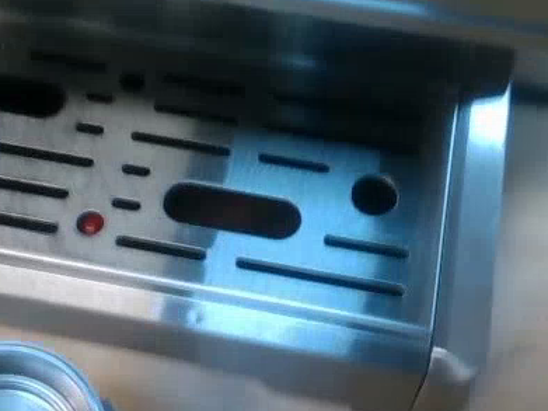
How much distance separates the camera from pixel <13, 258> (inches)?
13 inches

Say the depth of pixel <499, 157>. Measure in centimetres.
35 centimetres

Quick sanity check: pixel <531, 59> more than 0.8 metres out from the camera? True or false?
False

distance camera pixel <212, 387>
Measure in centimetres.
37 centimetres

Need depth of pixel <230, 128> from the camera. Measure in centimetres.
35 centimetres

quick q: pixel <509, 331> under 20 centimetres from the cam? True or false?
False

